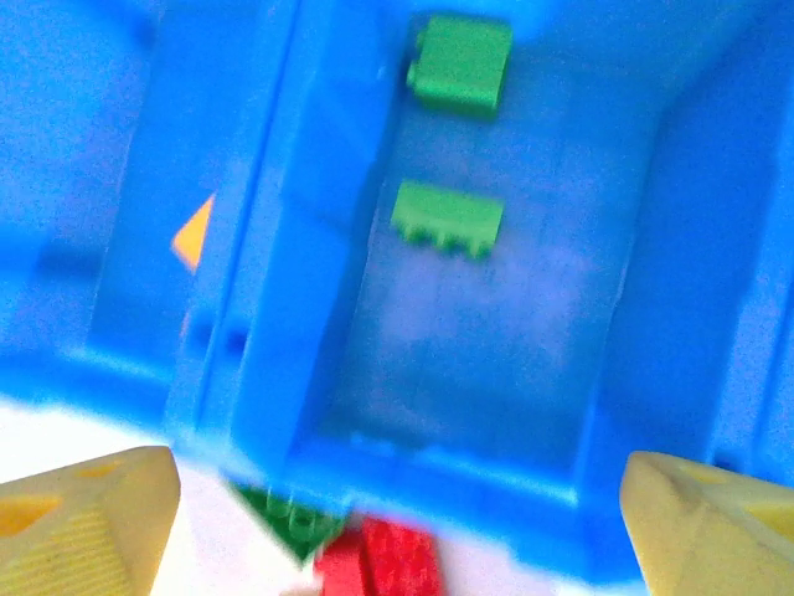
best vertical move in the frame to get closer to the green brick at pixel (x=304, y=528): down
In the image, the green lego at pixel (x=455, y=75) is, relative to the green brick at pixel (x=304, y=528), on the right.
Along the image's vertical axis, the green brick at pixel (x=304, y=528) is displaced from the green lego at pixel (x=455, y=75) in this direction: down.
